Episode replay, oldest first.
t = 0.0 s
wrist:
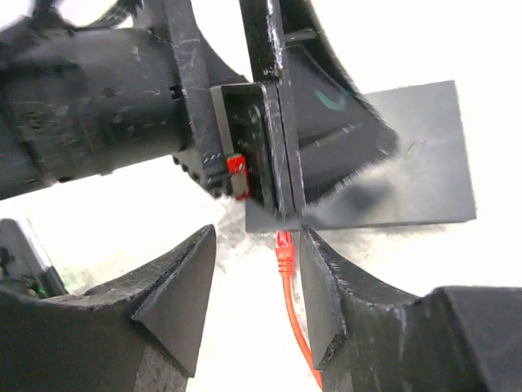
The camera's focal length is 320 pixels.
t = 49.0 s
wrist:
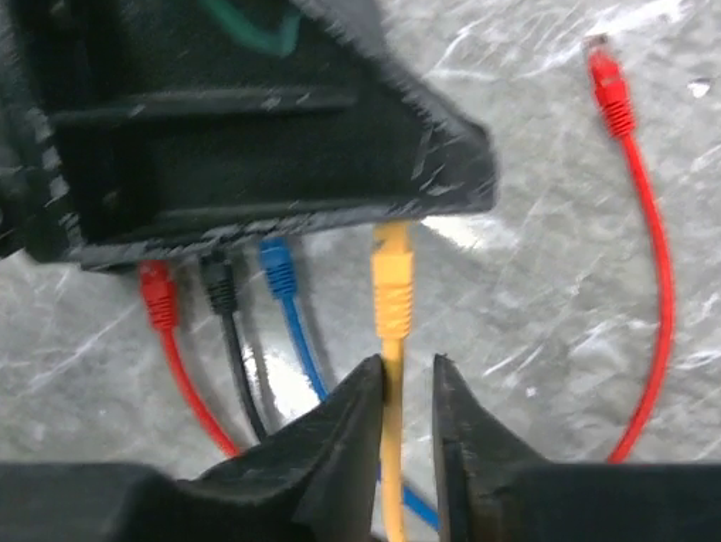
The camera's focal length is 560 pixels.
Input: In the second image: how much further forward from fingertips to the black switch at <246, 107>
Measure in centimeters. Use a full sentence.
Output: Along the tool axis, the black switch at <246, 107> sits beyond the tool tip by 0.8 centimetres.
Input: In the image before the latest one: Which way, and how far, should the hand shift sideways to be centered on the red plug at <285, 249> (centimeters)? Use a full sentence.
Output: To be in line with the red plug at <285, 249>, the fingertips should slide 1.9 centimetres to the right.
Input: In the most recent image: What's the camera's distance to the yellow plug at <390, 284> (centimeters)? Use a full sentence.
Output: The yellow plug at <390, 284> has a depth from the camera of 13.1 centimetres.
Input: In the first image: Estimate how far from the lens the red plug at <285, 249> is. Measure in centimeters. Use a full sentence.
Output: The z-distance from the camera to the red plug at <285, 249> is 24.7 centimetres.
